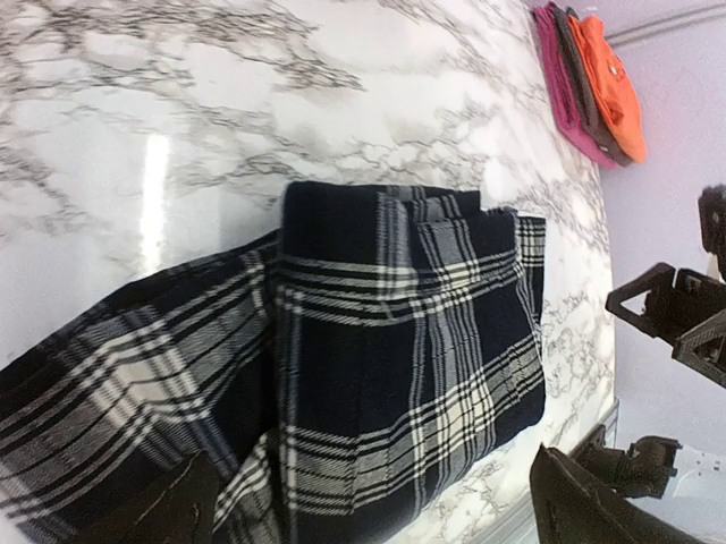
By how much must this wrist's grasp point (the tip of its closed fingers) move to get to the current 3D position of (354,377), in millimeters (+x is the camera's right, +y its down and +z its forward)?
(-7, -16, 46)

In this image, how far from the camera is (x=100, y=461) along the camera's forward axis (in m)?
0.095

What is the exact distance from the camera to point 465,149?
0.318 m

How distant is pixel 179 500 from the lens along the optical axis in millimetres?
73

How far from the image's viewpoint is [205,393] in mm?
120

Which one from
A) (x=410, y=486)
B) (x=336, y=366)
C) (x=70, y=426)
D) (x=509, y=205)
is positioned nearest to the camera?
(x=70, y=426)

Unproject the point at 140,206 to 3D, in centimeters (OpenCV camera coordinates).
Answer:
(-10.7, -3.4, 15.4)

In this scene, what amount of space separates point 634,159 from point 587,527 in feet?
2.274

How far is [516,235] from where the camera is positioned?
0.255 m

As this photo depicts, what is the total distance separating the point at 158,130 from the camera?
160 mm

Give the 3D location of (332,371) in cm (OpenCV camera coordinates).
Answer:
(-1.4, 3.4, 13.7)

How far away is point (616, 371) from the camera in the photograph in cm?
63.0

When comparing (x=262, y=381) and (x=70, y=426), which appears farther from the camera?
(x=262, y=381)

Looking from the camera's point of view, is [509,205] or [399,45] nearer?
[399,45]

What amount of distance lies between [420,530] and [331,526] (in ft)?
0.523

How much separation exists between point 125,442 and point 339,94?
0.228 meters

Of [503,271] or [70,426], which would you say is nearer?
[70,426]

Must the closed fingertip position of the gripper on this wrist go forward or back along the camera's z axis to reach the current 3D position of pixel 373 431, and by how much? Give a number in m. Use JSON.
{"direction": "forward", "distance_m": 0.054}

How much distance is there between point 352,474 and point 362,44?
27.6cm

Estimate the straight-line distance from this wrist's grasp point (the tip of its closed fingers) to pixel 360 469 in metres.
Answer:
0.056

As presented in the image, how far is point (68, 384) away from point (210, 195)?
0.116 metres

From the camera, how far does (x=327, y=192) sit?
0.450 ft

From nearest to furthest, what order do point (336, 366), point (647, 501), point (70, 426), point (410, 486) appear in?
point (70, 426) → point (336, 366) → point (410, 486) → point (647, 501)

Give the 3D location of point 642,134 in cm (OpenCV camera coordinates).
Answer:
(52.5, -28.0, 57.2)

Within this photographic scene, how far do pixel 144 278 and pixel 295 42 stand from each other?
17.5cm

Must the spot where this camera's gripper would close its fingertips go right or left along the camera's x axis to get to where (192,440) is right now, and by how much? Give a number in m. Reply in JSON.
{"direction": "left", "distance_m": 0.064}

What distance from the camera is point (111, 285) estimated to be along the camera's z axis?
0.145m
